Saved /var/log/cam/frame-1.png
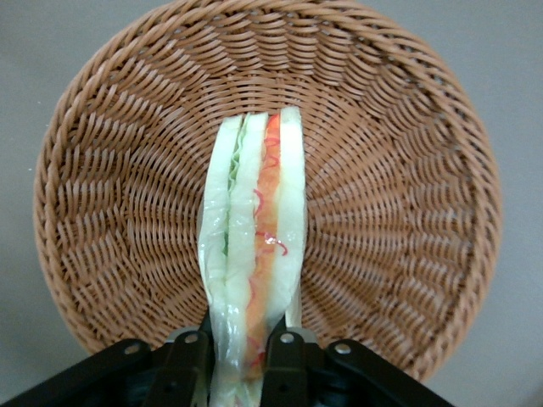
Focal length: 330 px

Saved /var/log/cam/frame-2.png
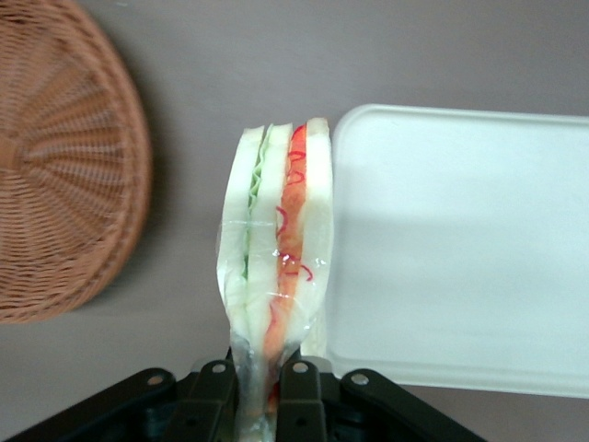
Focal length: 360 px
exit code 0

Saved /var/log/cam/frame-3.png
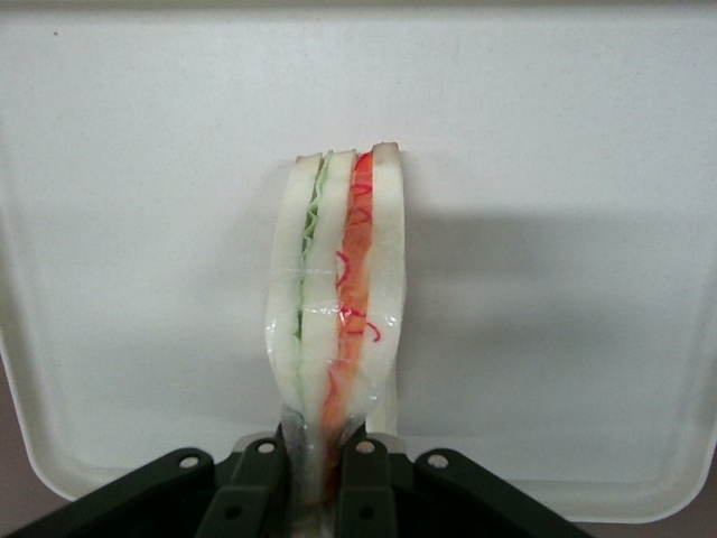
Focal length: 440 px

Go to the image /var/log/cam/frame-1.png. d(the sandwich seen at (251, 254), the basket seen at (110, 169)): 15.5 cm
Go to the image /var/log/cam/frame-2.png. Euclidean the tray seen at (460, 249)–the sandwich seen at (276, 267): 25.0 cm
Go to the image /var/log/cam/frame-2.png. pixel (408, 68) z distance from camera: 30.5 cm
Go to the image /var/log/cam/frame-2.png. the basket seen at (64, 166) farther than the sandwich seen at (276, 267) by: 17.4 cm
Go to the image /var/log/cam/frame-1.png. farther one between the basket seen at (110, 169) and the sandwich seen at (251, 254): The basket
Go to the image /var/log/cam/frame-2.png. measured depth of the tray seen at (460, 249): 33.5 cm
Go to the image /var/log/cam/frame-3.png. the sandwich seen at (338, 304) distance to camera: 15.0 cm
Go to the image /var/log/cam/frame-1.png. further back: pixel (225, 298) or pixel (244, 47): Pixel (244, 47)
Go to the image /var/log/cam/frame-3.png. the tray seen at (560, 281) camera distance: 21.4 cm
